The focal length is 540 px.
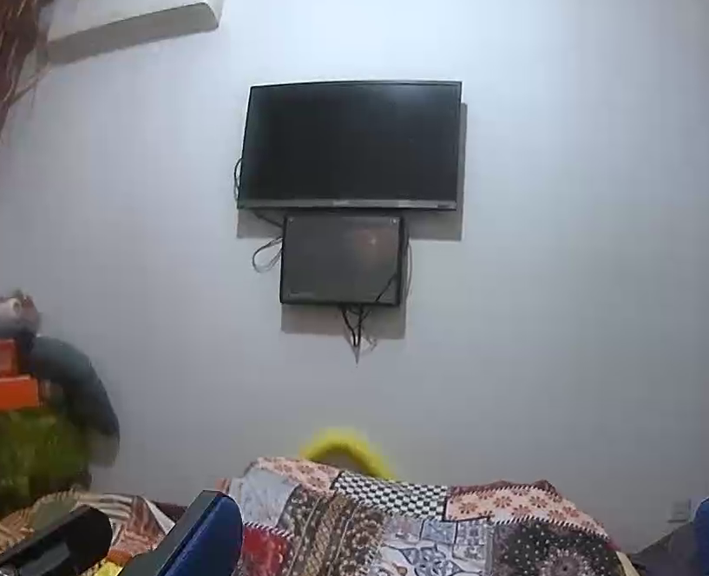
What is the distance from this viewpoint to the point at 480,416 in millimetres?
1689

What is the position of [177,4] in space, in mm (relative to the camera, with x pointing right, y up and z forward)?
(-730, 1095, 1797)

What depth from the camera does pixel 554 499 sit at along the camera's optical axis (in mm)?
983

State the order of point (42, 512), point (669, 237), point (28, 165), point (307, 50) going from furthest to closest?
point (28, 165), point (307, 50), point (669, 237), point (42, 512)

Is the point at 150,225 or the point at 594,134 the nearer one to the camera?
the point at 594,134

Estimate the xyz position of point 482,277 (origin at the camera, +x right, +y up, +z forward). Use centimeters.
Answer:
(41.0, 3.8, 170.1)

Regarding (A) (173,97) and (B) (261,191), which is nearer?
(B) (261,191)

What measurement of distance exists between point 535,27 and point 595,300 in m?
1.015

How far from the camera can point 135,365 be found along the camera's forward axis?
1.893 meters

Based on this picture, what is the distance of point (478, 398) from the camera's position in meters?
1.692

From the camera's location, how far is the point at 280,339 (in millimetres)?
1807

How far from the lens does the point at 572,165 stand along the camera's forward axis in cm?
166.3

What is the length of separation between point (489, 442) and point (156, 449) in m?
1.229

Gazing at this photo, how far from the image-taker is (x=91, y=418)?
5.895 feet

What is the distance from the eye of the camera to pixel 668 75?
5.288 feet

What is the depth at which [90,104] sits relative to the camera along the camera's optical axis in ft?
6.547

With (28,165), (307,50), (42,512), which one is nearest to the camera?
(42,512)

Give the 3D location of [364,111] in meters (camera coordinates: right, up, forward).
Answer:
(0.018, 0.587, 1.722)

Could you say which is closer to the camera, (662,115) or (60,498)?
(60,498)

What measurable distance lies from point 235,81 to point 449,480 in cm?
162.5

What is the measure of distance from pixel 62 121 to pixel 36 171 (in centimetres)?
23.8

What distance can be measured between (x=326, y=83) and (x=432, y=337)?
0.933m

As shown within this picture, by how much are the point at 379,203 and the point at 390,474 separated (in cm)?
89.6
